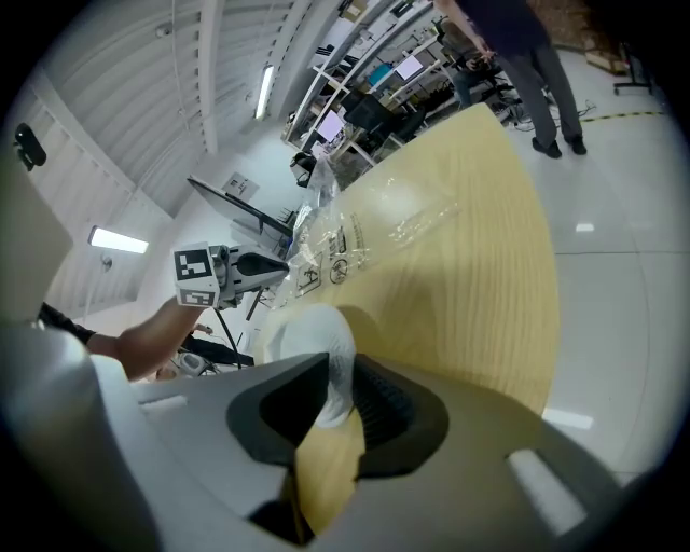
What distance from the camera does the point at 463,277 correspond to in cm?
10.2

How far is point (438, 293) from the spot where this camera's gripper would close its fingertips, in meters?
0.087

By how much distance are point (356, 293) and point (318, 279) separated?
13.6 cm

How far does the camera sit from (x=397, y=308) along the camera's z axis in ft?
0.454

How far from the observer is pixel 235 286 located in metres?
0.238

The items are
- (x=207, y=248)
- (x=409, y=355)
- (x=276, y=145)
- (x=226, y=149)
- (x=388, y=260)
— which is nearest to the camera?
(x=409, y=355)

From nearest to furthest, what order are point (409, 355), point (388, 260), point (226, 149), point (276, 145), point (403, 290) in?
1. point (409, 355)
2. point (403, 290)
3. point (388, 260)
4. point (226, 149)
5. point (276, 145)

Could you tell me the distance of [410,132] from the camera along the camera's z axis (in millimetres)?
1276

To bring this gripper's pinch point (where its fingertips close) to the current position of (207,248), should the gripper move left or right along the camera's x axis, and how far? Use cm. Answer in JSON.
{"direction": "left", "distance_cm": 21.1}

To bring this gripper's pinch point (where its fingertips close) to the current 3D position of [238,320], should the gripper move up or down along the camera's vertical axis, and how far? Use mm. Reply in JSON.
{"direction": "down", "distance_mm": 841}

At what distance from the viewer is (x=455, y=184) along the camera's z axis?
0.142 meters

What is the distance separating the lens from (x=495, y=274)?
0.083m

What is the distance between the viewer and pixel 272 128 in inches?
116.50

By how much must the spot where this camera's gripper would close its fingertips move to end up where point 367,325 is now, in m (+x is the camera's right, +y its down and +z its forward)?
(0.030, -0.001, 0.051)

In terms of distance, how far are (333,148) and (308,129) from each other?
1.409 m

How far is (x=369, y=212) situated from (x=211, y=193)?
144.1 cm

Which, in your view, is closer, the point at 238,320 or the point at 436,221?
the point at 436,221

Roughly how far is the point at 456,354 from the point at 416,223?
13.5 centimetres

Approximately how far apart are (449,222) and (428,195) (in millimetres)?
59

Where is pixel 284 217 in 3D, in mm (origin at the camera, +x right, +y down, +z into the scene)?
(-1199, -1126, 3064)

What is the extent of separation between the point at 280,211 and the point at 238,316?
7.196ft

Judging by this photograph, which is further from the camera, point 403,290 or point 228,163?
point 228,163

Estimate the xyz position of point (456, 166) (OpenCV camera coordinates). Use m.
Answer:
(0.133, -0.126, 0.149)

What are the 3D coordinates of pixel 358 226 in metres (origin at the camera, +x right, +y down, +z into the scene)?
(0.026, -0.082, 0.282)

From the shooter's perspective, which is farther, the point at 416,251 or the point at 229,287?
the point at 229,287

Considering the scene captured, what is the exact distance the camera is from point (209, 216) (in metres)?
2.463

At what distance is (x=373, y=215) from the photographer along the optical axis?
0.851 feet
